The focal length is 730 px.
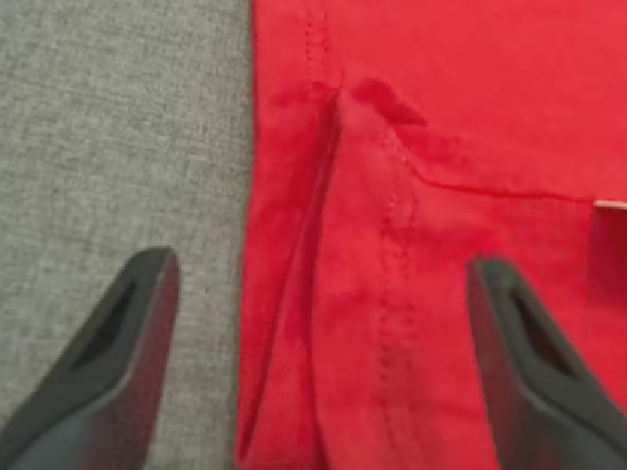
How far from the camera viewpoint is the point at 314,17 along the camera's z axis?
16.0 cm

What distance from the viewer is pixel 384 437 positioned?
11.5cm

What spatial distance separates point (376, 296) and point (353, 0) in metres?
0.076

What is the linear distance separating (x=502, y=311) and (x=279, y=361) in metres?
0.038

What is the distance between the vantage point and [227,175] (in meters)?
0.136

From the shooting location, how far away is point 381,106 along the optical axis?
0.148 metres

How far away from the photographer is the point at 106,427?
0.260 ft

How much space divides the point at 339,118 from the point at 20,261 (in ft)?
0.206

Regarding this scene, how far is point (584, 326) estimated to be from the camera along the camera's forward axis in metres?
0.140

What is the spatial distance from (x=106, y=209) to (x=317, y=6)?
0.229 ft

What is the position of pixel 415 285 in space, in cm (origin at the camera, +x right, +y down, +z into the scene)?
(1.8, 0.9, 13.1)

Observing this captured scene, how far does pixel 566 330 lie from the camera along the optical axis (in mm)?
139

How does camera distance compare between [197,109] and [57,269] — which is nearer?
[57,269]

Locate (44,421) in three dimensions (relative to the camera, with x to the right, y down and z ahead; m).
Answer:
(-0.029, 0.020, 0.076)

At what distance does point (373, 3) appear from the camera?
0.170 metres

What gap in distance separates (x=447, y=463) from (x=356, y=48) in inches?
3.50

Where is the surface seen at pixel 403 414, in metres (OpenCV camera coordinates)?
(0.015, 0.029, 0.119)

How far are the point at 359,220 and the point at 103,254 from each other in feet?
0.147

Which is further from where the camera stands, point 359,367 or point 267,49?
point 267,49

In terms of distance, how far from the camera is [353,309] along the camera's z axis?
0.124 metres

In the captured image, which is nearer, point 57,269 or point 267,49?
point 57,269
